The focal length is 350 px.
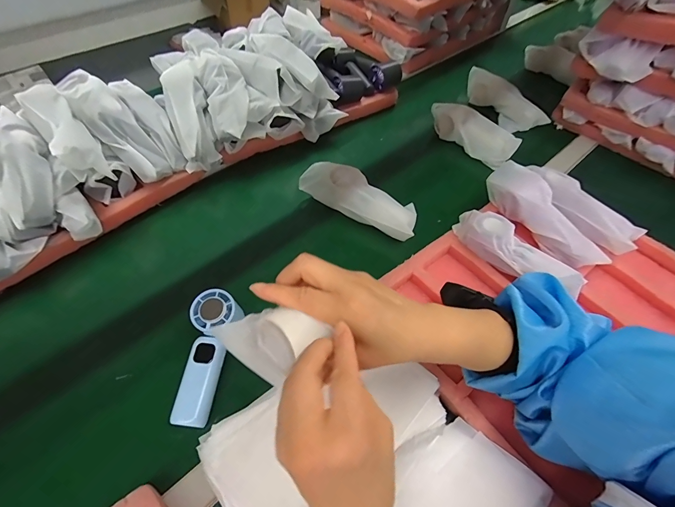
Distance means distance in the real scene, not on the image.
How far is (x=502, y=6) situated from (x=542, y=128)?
0.443m

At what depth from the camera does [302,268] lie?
0.281 metres

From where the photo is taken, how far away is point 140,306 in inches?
19.60

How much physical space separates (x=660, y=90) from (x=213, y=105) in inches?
30.61

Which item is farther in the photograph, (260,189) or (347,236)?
(260,189)

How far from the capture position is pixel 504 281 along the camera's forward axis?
48.5cm

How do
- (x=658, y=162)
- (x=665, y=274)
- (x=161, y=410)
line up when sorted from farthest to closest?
(x=658, y=162)
(x=665, y=274)
(x=161, y=410)

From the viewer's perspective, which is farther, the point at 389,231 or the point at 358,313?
the point at 389,231

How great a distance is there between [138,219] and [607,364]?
662 millimetres

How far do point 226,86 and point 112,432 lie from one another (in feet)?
1.787

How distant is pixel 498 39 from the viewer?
1.057 meters

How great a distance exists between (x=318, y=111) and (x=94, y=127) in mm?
375

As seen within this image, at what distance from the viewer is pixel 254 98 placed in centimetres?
61.3

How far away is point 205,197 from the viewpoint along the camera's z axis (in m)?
0.655

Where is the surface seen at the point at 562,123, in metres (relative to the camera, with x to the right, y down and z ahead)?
(0.497, -0.287, 0.770)

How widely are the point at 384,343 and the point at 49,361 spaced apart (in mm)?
415

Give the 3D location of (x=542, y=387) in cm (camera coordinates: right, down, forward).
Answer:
(19.1, 12.5, 32.4)

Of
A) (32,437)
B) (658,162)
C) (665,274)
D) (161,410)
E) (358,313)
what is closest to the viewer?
(358,313)

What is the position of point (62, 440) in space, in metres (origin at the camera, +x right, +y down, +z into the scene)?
(-0.301, 0.204, 0.380)

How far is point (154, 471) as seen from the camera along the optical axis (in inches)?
16.36

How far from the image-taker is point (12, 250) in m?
0.479

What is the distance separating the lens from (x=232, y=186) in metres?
0.686

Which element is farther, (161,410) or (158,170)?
(158,170)
